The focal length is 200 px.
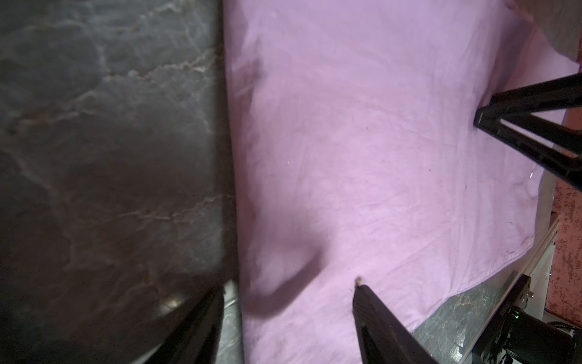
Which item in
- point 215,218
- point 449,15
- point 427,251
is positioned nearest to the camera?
point 215,218

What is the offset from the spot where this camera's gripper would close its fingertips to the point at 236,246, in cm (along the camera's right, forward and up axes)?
(-2.6, 0.3, 2.1)

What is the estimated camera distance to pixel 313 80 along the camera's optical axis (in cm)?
8.2

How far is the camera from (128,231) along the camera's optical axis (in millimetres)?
76

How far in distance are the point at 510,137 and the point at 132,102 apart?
0.232m

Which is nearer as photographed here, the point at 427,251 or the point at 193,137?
the point at 193,137

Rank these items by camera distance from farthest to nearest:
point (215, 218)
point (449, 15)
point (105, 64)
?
point (449, 15) > point (215, 218) > point (105, 64)

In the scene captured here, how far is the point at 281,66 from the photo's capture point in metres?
0.079

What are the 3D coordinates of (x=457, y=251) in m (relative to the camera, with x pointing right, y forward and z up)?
(0.164, 0.198, -0.065)

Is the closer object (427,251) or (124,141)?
(124,141)

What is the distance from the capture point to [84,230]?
70 mm

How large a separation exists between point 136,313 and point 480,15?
250 mm

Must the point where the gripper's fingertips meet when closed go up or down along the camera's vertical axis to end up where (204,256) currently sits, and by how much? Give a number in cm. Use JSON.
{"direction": "up", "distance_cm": 1.9}

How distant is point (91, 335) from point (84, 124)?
0.237ft

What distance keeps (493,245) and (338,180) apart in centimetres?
30.3

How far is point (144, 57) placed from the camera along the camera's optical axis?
71 millimetres

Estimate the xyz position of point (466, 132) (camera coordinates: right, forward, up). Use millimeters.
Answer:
(140, 161, 36)

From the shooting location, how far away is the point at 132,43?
69 mm

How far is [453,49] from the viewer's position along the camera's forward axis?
0.127 m

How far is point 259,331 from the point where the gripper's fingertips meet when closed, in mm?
31

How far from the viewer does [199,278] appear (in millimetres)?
92

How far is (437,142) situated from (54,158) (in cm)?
19.2

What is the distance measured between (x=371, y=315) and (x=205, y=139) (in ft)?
0.293

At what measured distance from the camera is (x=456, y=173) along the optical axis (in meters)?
0.164

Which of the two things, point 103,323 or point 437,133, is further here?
point 437,133

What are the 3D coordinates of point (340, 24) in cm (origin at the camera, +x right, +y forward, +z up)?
(2.1, 8.2, 5.9)

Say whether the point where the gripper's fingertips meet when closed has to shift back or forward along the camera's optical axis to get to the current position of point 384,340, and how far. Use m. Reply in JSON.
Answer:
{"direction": "back", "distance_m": 0.031}
